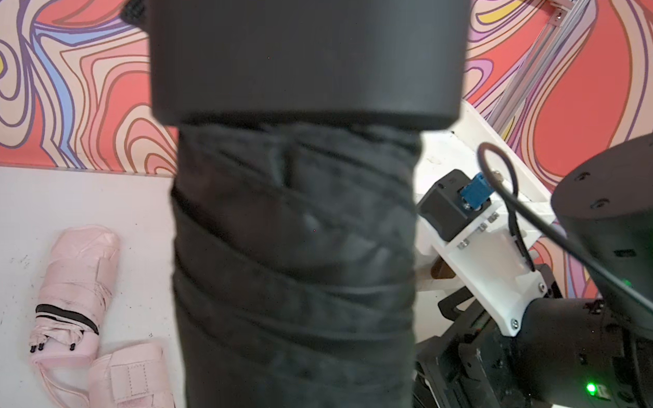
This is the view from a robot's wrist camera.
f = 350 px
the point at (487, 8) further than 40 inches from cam nope
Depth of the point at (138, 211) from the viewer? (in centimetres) 50.6 centimetres
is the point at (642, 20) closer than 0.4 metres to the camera nope
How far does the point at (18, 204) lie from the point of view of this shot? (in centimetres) 43.6 centimetres
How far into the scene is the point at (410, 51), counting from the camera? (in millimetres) 49 millimetres
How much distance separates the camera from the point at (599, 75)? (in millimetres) 704 millimetres
